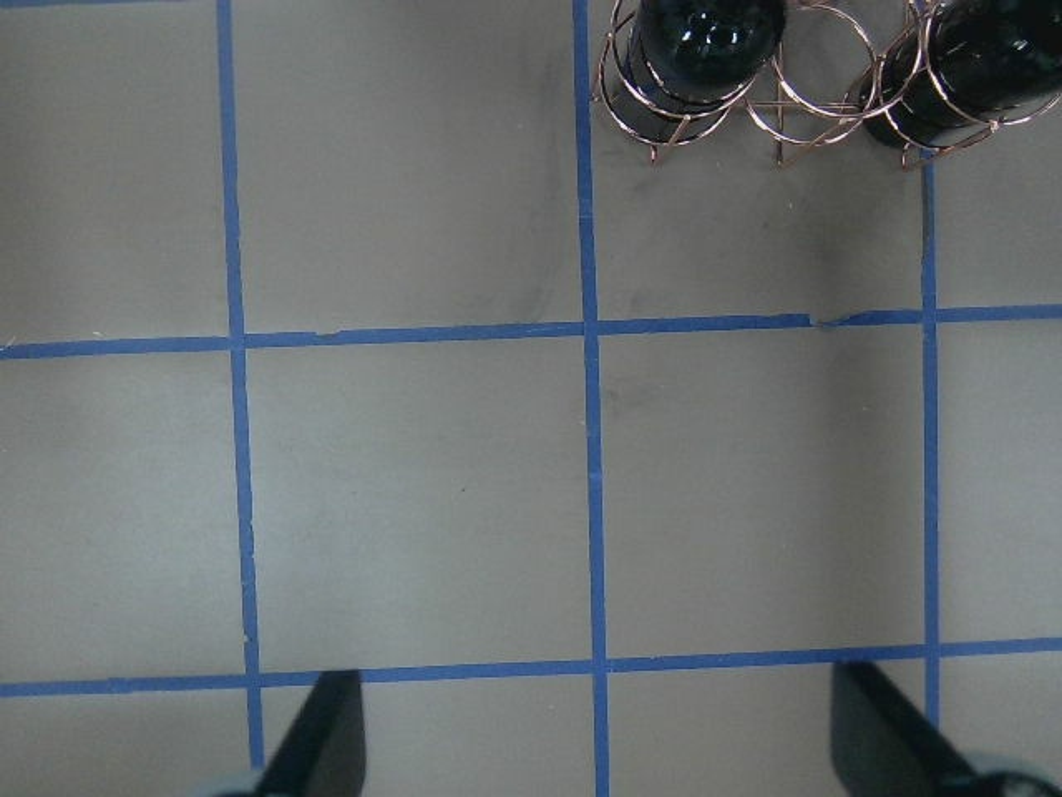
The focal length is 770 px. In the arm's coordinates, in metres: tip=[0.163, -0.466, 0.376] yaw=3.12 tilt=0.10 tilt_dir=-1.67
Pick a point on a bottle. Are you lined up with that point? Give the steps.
Bottle: at (993, 48)
Where the gripper would land: (550, 486)
Error right in the picture ~ 0.218 m
Error up in the picture ~ 0.231 m
Picture right, in the arm's axes = (cos(yaw), sin(yaw)) = (cos(3.12), sin(3.12)) = (-1.000, 0.022)
Picture up, in the arm's axes = (-sin(yaw), cos(yaw)) = (-0.022, -1.000)
Move = error right * picture right + error up * picture up = 0.218 * (-1.000, 0.022) + 0.231 * (-0.022, -1.000) = (-0.223, -0.226) m
New position = tip + move = (0.163, -0.466) + (-0.223, -0.226) = (-0.060, -0.692) m
Length of the move = sqrt((-0.223)**2 + (-0.226)**2) = 0.317 m
Lined up (within 0.02 m)? 0.317 >= 0.02, so no
